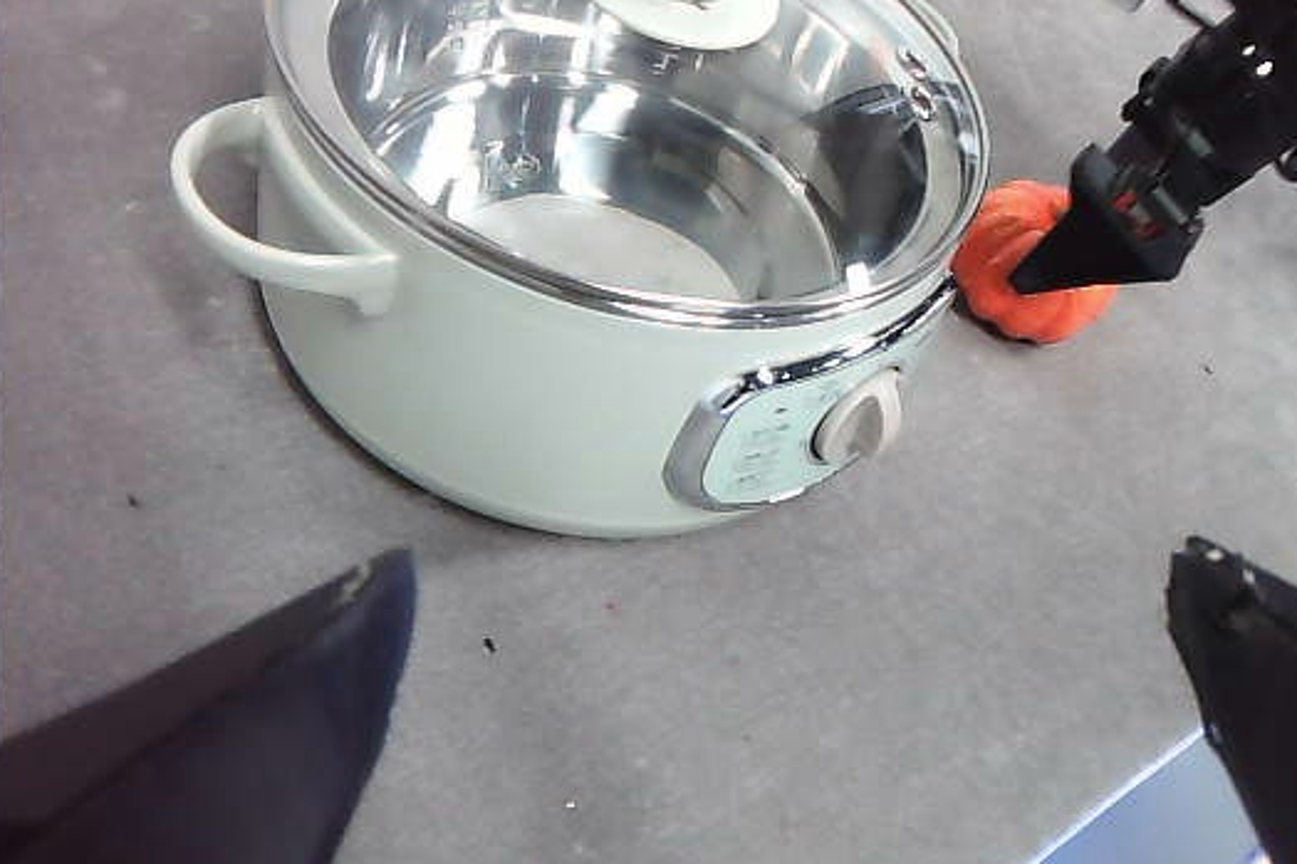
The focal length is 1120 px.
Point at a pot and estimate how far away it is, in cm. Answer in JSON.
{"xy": [622, 167], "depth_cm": 50.8}
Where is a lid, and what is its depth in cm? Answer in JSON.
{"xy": [689, 122], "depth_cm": 49.6}
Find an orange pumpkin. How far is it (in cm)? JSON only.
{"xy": [1018, 209], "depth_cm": 53.5}
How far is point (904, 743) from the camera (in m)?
0.401
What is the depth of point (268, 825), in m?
0.100
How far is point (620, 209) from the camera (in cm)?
51.4
